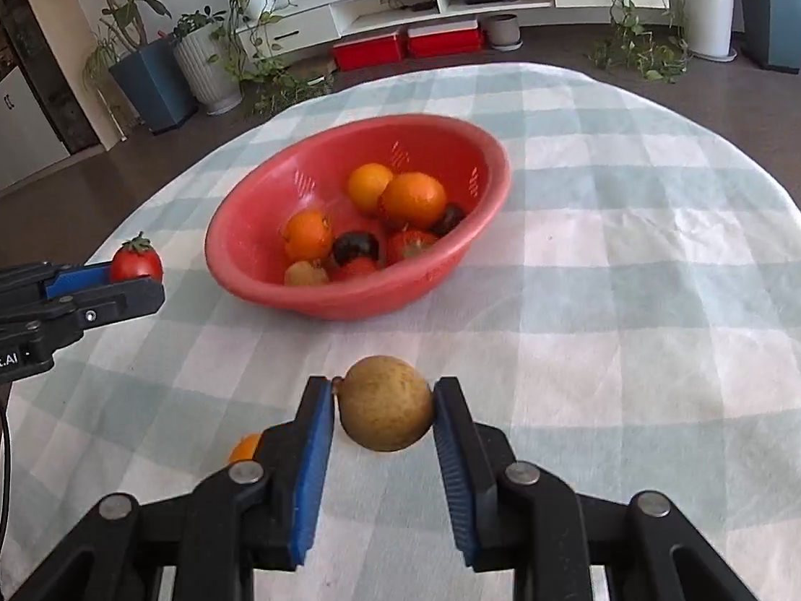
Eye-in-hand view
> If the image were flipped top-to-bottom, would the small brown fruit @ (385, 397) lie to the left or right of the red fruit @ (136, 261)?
Right
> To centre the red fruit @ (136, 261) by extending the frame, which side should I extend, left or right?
Left
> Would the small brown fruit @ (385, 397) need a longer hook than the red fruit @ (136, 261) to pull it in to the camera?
No
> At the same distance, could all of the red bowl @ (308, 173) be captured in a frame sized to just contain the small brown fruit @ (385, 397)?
No
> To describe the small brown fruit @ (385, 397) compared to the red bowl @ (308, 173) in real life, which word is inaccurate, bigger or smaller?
Bigger
